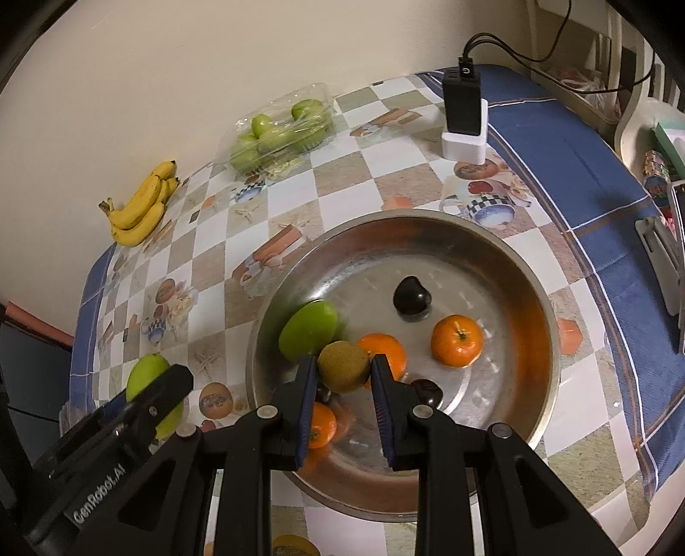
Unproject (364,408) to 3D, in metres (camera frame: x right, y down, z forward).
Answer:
(0.017, 0.100, 0.186)

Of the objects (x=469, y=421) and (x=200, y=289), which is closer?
(x=469, y=421)

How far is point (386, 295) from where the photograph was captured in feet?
0.719

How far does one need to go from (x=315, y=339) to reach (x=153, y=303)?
306 mm

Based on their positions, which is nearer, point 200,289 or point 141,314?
point 200,289

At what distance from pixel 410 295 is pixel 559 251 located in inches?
5.88

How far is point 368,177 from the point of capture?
28.6 cm

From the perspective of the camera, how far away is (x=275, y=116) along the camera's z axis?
1.246 ft

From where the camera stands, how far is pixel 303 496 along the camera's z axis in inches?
6.44

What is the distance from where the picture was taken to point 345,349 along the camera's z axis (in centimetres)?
11.8

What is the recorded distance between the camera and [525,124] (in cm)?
25.1

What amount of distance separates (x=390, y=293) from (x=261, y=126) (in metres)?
0.352

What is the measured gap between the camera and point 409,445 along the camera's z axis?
2.55 inches

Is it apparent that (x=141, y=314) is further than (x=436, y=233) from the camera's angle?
Yes

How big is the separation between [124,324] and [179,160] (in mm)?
347

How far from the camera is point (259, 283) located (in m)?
0.272

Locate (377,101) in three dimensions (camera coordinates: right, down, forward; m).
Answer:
(0.056, -0.286, 0.358)

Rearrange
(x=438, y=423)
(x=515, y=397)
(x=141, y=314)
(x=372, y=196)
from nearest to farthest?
(x=438, y=423) → (x=515, y=397) → (x=372, y=196) → (x=141, y=314)

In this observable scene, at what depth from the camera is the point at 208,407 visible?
0.230 m

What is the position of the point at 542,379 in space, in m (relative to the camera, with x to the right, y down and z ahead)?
(0.133, 0.064, 0.129)

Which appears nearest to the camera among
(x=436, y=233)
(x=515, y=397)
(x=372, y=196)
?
(x=515, y=397)

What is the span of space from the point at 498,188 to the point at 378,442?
0.258 meters

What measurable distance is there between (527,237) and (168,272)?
1.531 ft
